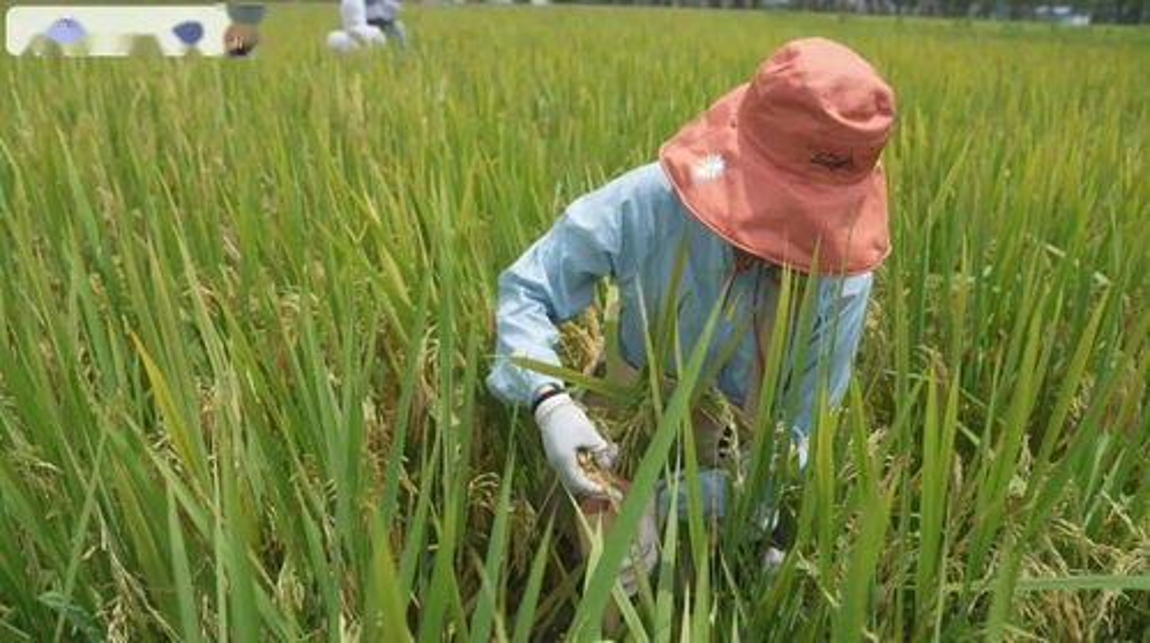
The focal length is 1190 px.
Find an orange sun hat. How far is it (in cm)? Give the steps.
Position in the image: (793, 162)
Edge pixels: (757, 254), (840, 44)
Size in pixels = √((840 - 757)² + (254 - 44)²) = 226 px
True size ≈ 33.5 cm
Distance from the camera = focal length × true size / size in pixels = 1190 × 33.5 / 226 = 176.4 cm
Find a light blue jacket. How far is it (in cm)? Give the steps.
Position in the image: (644, 275)
Edge pixels: (505, 270), (860, 330)
Size in pixels = √((860 - 505)² + (330 - 270)²) = 360 px
True size ≈ 59.0 cm
Distance from the camera = focal length × true size / size in pixels = 1190 × 59.0 / 360 = 195.0 cm
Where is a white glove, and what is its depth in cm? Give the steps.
Position in the image: (570, 443)
Edge pixels: (549, 397), (598, 494)
Size in pixels = √((598 - 549)² + (494 - 397)²) = 109 px
True size ≈ 15.3 cm
Distance from the camera = focal length × true size / size in pixels = 1190 × 15.3 / 109 = 167.0 cm
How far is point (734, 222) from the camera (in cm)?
177.9
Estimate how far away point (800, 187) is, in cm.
177.4
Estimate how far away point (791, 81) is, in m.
1.714
